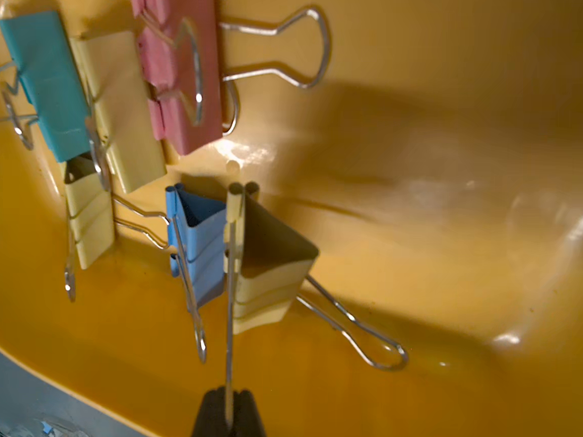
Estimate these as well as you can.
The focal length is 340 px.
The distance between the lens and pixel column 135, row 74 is 4.2 in.
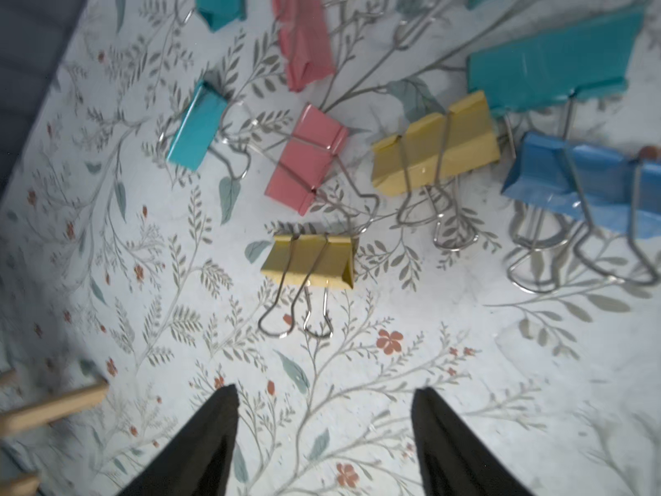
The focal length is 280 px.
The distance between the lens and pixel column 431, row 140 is 4.6 in.
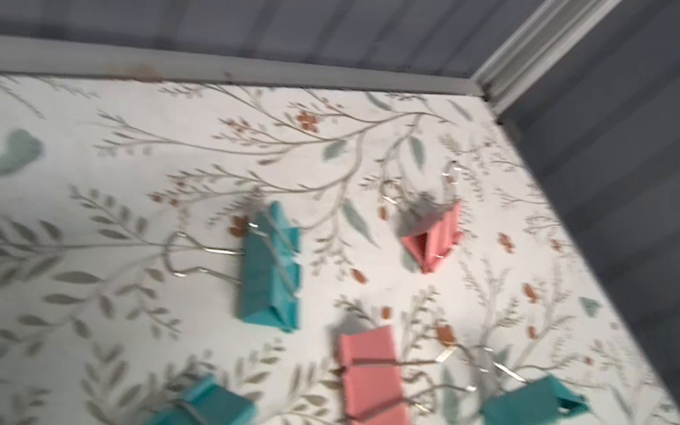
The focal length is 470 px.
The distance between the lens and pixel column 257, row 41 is 12.8 in.
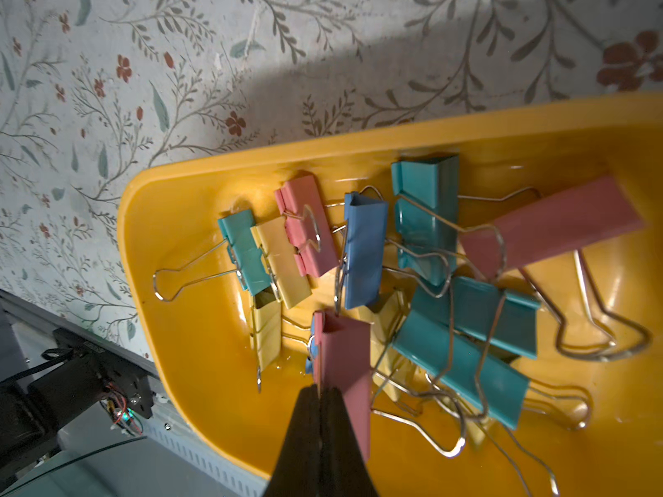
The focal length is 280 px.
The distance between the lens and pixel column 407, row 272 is 5.8 in.
